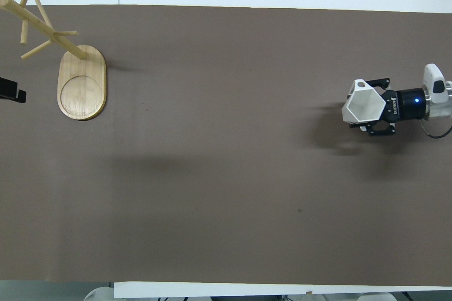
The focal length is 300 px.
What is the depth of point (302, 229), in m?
0.838
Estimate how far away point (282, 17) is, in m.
0.883
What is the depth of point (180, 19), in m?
0.881
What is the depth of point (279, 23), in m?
0.882
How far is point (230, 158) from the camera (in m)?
0.847
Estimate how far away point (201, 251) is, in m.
0.823
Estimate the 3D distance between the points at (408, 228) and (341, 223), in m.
0.193
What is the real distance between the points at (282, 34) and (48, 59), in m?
0.698
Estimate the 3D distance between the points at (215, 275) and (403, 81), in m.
0.775
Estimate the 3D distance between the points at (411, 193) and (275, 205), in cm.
38.9
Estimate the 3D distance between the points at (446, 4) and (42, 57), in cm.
121.6
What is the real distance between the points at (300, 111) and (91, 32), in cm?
66.1
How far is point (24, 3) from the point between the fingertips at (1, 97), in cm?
22.7
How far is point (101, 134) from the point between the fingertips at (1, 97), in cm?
31.7
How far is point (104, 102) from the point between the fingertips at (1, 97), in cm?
31.8
